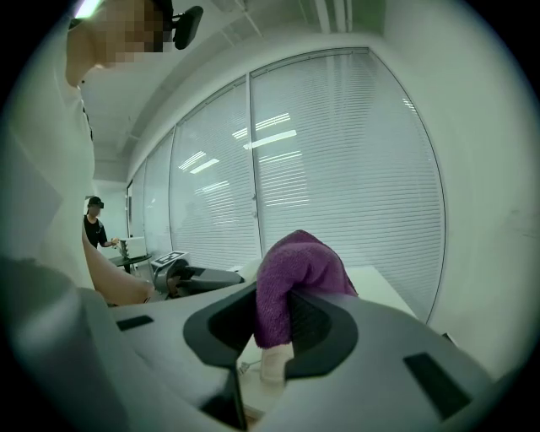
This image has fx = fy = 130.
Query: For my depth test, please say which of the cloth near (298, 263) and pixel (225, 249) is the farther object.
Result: Pixel (225, 249)
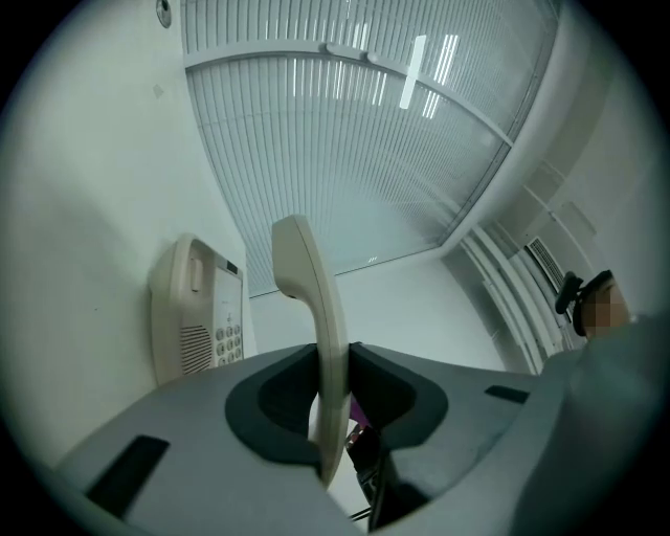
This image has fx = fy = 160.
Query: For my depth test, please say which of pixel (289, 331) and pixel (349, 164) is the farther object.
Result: Pixel (289, 331)
